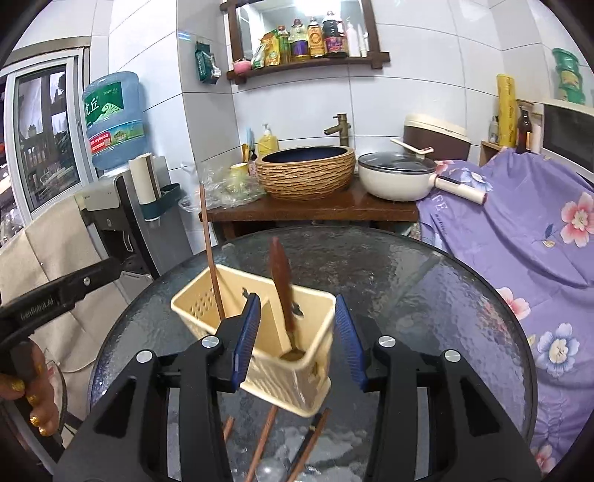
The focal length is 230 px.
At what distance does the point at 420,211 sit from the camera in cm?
64.7

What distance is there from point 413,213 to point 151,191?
2.846ft

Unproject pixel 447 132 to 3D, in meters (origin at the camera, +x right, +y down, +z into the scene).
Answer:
(0.581, -0.408, 0.666)

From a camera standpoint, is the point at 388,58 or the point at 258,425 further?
the point at 388,58

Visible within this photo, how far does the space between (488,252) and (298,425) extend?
0.642m

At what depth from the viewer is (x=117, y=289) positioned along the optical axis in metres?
0.859

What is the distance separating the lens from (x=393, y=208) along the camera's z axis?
67.0 centimetres

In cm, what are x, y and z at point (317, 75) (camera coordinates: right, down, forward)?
(9.6, -75.9, 86.1)

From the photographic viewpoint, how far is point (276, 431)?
0.196 m

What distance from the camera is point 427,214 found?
2.081 ft

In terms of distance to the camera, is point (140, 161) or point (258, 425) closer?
point (258, 425)

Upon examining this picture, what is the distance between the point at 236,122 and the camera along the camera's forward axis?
1.058m

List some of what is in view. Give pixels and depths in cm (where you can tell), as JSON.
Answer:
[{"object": "round glass table", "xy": [427, 281]}, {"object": "long brown chopstick", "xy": [209, 252], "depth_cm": 22.6}, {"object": "woven-look basin", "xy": [306, 170], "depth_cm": 69.5}, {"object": "purple floral cloth", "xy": [520, 230]}, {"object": "lidded white pan", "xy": [397, 176], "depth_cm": 61.3}, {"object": "wooden counter", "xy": [316, 211], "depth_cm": 71.4}]

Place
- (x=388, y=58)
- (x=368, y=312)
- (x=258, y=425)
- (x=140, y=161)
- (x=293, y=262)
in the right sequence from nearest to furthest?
1. (x=258, y=425)
2. (x=368, y=312)
3. (x=293, y=262)
4. (x=140, y=161)
5. (x=388, y=58)

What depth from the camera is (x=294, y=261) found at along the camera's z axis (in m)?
0.497

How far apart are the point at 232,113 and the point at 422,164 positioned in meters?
0.918

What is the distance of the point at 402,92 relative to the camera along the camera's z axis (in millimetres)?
813

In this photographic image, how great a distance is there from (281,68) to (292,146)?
0.401 m
